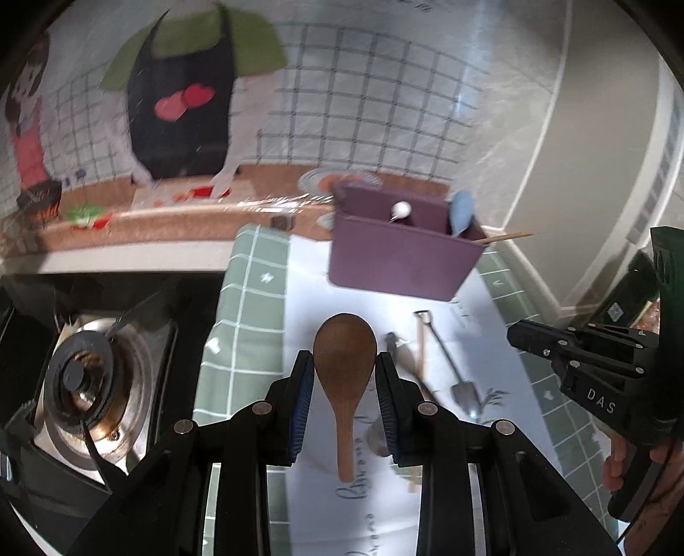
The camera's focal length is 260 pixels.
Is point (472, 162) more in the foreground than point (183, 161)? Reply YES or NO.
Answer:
NO.
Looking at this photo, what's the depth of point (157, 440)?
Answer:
It's 159 mm away.
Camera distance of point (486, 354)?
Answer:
Somewhere near 289 mm.
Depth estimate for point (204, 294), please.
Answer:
Maybe 286 mm.
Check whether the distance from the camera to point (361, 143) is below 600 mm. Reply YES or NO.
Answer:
YES.
